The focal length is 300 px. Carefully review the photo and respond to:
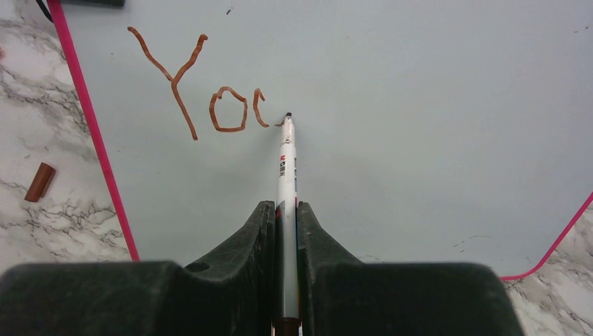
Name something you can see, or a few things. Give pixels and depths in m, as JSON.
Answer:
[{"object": "brown cap", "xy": [40, 182], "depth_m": 0.316}, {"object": "marker", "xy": [287, 168], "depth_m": 0.160}]

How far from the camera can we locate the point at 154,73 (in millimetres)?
175

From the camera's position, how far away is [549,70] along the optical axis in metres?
0.205

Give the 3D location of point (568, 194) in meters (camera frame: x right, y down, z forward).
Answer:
(0.249, 0.022, 0.276)

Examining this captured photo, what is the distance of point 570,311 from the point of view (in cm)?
37.2

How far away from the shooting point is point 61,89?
0.363 metres

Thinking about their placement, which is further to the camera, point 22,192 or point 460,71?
point 22,192

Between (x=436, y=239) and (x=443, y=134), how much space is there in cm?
11.5

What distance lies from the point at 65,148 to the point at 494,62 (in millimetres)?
422

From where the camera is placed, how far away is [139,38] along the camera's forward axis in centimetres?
16.4

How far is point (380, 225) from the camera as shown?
0.268 metres

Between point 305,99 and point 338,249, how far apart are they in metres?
0.127

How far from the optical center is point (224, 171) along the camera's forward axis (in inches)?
8.54

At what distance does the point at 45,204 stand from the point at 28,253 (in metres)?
0.050

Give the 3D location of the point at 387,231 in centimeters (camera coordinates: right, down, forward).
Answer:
(8.0, 5.5, 27.2)

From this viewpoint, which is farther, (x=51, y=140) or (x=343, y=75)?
(x=51, y=140)

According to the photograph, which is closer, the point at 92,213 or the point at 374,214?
the point at 374,214

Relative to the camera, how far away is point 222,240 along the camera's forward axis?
0.252 meters
